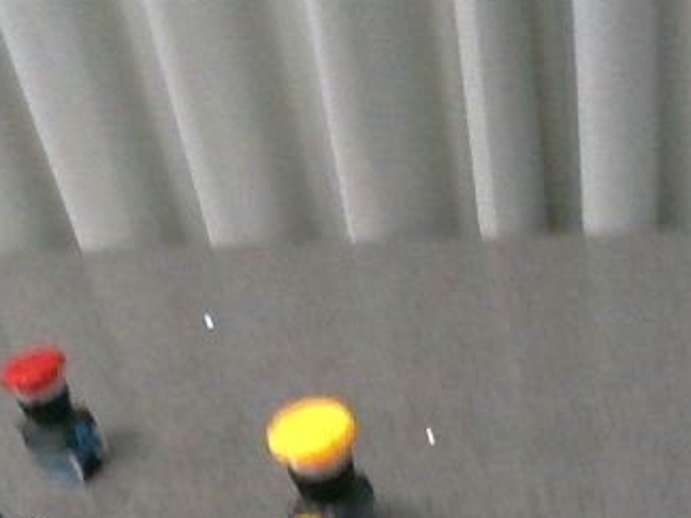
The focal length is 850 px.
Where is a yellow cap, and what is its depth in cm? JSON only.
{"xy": [312, 429], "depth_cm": 36.3}
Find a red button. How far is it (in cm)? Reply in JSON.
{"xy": [33, 369], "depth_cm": 47.2}
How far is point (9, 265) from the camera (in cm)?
81.7
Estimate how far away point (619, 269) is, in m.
0.58
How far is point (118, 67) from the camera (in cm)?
75.1
